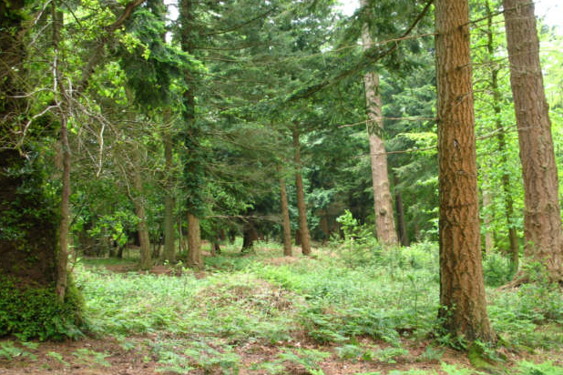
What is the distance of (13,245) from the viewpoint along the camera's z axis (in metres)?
5.41

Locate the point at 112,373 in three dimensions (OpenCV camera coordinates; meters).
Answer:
(-1.86, 2.06, 4.56)

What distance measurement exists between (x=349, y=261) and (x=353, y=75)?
775cm

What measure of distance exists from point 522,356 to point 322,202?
23800mm

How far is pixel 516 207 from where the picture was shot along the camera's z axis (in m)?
12.2

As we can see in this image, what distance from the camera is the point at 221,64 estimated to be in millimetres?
17683

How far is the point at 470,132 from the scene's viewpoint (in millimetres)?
5280

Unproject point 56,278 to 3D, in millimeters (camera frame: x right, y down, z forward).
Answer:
(-2969, 1203, 5542)

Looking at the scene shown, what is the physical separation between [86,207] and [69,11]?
2898 millimetres

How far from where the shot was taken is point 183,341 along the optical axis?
5807 mm

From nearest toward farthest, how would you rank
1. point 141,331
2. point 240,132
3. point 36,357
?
point 36,357 → point 141,331 → point 240,132

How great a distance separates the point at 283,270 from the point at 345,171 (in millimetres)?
17176

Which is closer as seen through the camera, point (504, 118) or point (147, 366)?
point (147, 366)

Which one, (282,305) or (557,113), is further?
(557,113)

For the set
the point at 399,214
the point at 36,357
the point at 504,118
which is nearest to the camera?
the point at 36,357

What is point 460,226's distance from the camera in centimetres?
518

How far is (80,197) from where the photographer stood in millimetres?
6321

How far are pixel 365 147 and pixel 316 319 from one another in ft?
63.3

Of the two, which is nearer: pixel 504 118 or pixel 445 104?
pixel 445 104

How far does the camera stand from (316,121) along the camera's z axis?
58.9 ft

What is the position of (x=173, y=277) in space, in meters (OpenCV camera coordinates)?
(-3.20, 2.68, 12.34)

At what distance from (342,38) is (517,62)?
387 cm

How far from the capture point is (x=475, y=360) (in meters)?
4.76
